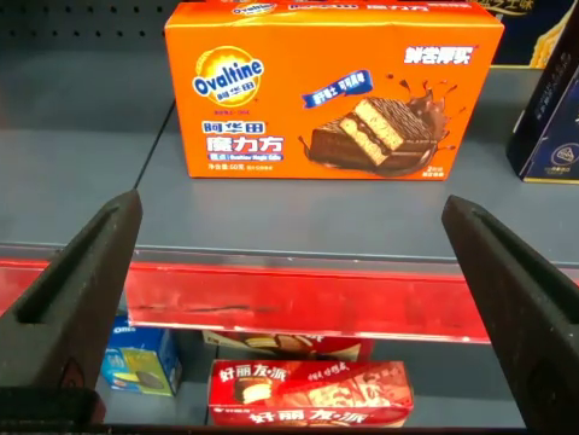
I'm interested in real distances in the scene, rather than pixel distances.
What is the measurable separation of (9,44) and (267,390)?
1.608ft

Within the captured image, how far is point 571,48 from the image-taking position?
9.46 inches

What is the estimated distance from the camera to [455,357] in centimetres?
59.6

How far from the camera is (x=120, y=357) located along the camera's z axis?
0.493m

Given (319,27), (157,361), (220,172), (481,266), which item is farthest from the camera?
(157,361)

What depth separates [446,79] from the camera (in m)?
0.237

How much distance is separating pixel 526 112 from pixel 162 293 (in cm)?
26.6

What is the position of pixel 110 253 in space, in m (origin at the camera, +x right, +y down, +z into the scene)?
(-0.044, 0.009, 0.097)

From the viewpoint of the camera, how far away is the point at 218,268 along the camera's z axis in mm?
225

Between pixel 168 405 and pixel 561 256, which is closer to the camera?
pixel 561 256

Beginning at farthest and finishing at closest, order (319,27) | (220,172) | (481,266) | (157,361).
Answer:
(157,361), (220,172), (319,27), (481,266)

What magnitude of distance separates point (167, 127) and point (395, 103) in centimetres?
18.3

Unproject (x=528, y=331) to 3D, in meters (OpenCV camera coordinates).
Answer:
(0.050, 0.024, 0.087)

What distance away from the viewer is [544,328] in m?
0.082

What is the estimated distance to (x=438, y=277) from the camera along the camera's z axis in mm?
223

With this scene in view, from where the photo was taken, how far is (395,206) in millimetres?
263

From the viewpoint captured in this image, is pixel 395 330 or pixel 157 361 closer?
pixel 395 330

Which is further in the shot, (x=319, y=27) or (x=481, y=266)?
(x=319, y=27)

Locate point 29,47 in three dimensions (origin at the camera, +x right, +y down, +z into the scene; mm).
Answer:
(-291, -190, 430)

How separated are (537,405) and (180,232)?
198 millimetres

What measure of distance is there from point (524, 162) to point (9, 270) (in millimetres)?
334

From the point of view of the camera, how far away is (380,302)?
0.756 ft

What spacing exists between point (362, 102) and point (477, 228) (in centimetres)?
15.7
